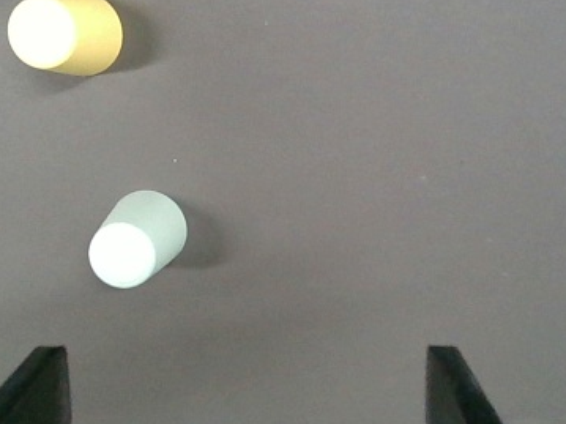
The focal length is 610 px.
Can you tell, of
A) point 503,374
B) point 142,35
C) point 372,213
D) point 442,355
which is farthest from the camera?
point 503,374

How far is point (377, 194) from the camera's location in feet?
1.898

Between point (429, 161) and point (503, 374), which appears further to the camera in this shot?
point (503, 374)

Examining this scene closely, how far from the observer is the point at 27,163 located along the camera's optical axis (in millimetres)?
582

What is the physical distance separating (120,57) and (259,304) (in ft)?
0.893

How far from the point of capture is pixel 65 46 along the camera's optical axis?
1.535 feet

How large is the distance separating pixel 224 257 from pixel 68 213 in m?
0.158

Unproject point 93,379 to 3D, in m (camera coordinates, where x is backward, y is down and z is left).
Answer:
(-0.638, 0.170, 0.194)

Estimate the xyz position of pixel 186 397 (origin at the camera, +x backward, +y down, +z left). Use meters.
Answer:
(-0.640, 0.188, 0.098)

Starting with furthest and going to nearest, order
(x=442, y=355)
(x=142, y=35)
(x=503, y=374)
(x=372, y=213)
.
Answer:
(x=503, y=374), (x=372, y=213), (x=142, y=35), (x=442, y=355)

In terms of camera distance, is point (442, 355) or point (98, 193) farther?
point (98, 193)

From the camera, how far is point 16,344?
2.070ft

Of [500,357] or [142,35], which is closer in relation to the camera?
[142,35]

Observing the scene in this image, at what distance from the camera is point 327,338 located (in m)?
0.618

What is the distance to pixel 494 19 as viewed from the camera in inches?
20.98

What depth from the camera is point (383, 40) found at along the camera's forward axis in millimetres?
541

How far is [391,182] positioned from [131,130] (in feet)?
0.820

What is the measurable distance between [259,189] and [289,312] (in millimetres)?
127

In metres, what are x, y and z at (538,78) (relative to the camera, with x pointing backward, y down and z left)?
(-0.545, -0.122, -0.232)

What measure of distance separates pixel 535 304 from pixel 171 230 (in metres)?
0.356

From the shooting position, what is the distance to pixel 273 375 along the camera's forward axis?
631mm

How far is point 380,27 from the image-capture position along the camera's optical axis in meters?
0.538

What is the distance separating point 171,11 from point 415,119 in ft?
0.802
